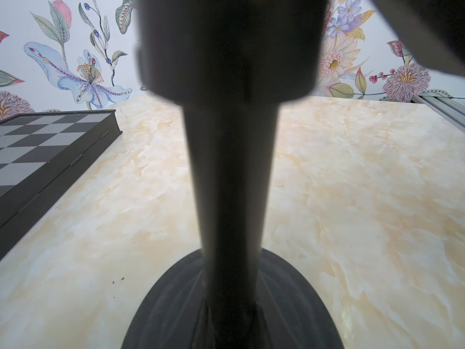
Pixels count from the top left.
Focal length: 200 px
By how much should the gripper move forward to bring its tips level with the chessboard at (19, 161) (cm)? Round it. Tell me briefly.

12 cm from the fingertips.

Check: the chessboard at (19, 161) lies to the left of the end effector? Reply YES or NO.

YES

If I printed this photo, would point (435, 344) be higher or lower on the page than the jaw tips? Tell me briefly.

In the photo, point (435, 344) appears lower than the jaw tips.

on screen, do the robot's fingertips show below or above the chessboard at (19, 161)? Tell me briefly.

The robot's fingertips appear below the chessboard at (19, 161) in the shot.

